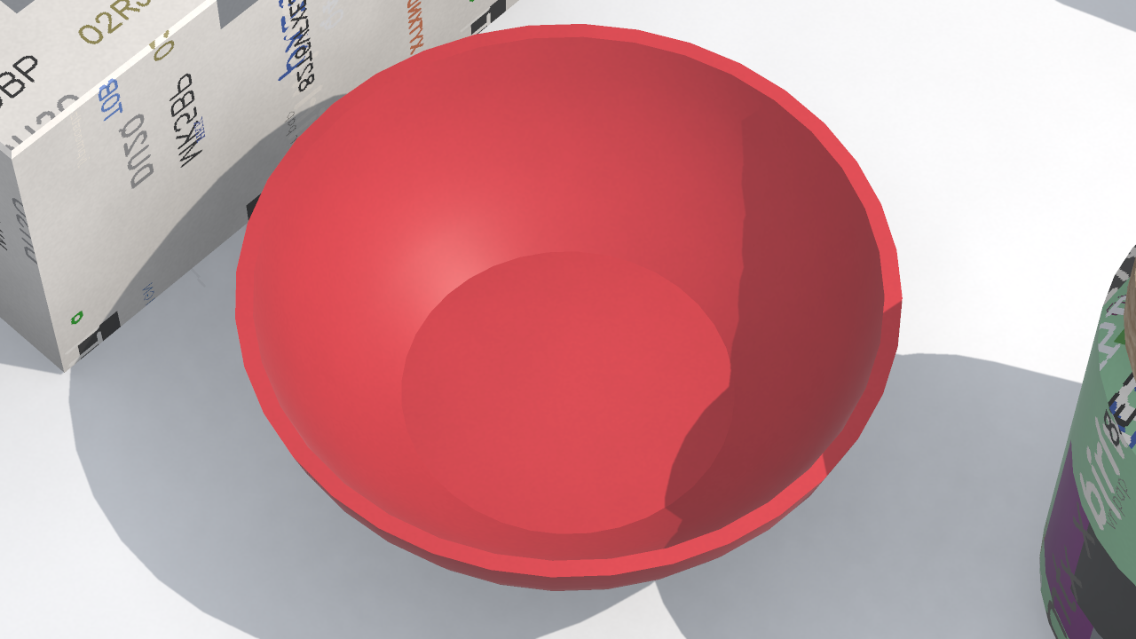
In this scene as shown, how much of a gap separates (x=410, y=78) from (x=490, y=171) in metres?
0.026

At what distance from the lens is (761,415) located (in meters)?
0.543

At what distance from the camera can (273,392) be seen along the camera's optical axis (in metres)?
0.510

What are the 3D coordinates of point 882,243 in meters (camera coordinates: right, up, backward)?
(0.054, 0.013, -0.527)

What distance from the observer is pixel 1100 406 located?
47.0 centimetres

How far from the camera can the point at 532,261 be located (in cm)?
56.5

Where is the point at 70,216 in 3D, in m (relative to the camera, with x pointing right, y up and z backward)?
(-0.084, 0.018, -0.526)

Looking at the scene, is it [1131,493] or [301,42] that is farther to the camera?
[301,42]

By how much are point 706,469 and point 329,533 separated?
0.067 m

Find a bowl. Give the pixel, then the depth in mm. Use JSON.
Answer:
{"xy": [568, 304], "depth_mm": 560}

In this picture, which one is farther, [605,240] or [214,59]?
[605,240]

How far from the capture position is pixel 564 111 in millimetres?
561

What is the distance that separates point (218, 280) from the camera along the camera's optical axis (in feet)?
1.862

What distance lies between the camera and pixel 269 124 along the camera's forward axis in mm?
558

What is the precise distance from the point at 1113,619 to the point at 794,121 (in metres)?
0.107

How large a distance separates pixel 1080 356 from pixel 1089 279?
0.017 meters

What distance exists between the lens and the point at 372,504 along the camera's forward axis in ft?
1.636

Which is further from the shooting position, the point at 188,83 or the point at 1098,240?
the point at 1098,240
